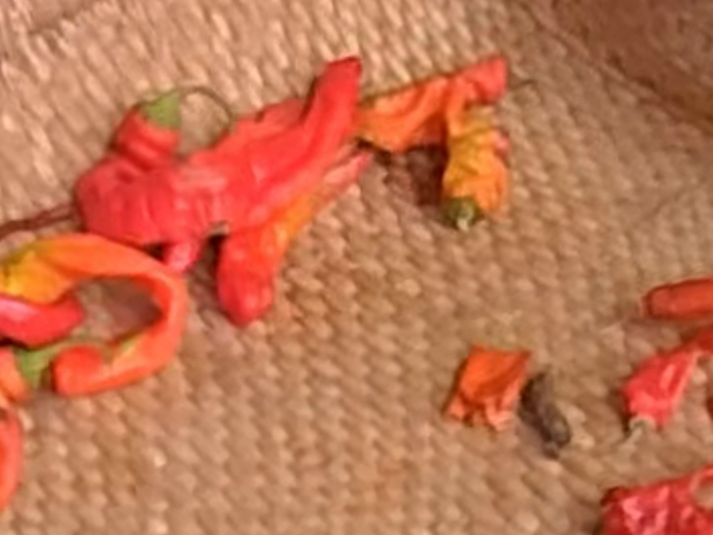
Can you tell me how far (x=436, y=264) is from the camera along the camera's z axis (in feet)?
1.783

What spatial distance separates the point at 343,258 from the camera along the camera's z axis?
1.794 feet

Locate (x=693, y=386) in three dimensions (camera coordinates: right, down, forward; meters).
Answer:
(0.120, 0.042, 0.476)

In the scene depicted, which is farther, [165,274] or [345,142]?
[345,142]

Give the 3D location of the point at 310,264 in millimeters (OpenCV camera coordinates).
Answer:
(-18, -1, 545)

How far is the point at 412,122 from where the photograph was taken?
0.574m

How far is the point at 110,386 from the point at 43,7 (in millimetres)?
164

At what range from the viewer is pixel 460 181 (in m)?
0.553

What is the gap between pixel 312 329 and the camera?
51.7 cm

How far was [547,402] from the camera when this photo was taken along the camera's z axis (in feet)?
1.522

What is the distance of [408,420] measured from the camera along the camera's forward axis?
0.473 meters

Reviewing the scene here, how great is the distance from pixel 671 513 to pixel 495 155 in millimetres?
196

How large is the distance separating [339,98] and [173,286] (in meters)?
0.128

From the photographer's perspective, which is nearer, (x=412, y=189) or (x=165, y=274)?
(x=165, y=274)

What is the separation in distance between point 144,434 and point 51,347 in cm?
4.5

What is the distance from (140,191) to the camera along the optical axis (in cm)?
51.0

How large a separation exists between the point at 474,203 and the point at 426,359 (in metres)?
0.082

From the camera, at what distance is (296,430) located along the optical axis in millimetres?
474

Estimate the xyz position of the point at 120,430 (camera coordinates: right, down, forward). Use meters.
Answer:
(-0.084, 0.058, 0.479)

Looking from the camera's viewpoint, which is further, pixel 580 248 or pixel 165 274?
pixel 580 248

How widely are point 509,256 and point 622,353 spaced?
0.073 m
